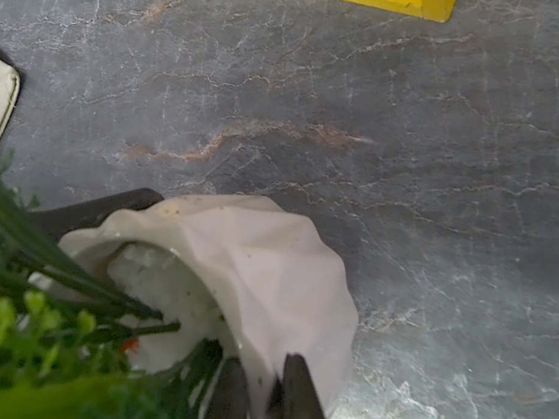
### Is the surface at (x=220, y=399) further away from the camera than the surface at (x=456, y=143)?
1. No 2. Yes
1

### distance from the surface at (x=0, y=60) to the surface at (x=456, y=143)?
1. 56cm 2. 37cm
2

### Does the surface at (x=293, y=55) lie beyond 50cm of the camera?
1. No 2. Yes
1

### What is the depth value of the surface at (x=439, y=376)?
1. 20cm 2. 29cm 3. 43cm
1

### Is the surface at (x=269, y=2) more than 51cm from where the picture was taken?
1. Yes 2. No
2

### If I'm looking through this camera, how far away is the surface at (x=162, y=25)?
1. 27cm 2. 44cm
1

